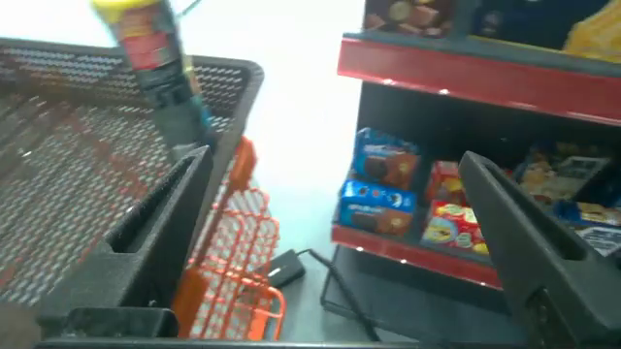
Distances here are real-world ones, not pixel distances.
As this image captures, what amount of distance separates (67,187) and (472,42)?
0.476 m

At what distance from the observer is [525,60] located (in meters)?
0.298

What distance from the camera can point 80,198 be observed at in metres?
0.362

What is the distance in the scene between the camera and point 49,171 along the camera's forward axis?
0.382 m

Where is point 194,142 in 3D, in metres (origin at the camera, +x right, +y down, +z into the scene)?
(-0.123, -0.039, 0.337)

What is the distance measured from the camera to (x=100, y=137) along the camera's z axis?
416 millimetres

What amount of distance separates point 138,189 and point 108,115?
145 mm

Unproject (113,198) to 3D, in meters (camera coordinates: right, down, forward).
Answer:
(-0.227, 0.022, 0.363)

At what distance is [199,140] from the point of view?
1.113 ft

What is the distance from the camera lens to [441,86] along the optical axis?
0.334 meters

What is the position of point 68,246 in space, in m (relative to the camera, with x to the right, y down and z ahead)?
(-0.252, 0.071, 0.328)

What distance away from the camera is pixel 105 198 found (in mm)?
363

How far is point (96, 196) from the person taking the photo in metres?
0.364

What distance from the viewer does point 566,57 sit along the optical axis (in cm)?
29.8
